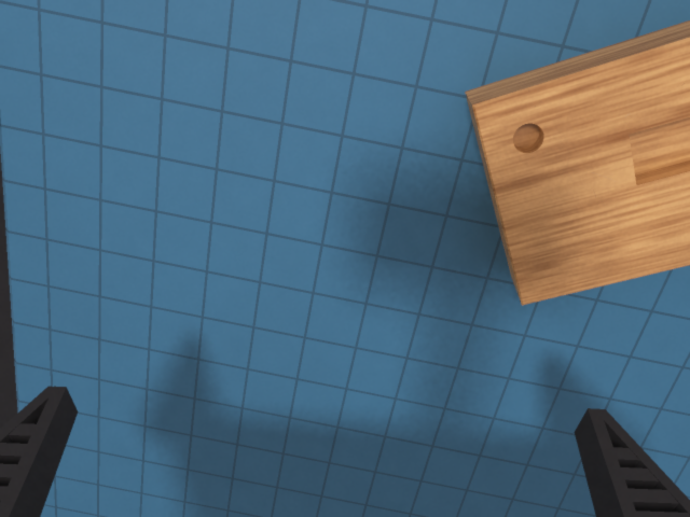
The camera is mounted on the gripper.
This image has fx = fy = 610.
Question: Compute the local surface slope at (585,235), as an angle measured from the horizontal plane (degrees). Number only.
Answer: 0

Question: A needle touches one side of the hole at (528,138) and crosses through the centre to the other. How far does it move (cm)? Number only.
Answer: 0.8

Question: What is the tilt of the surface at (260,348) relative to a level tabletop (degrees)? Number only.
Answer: 0

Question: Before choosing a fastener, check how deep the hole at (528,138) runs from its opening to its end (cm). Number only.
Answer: 0.5

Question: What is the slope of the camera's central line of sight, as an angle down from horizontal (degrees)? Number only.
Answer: 64

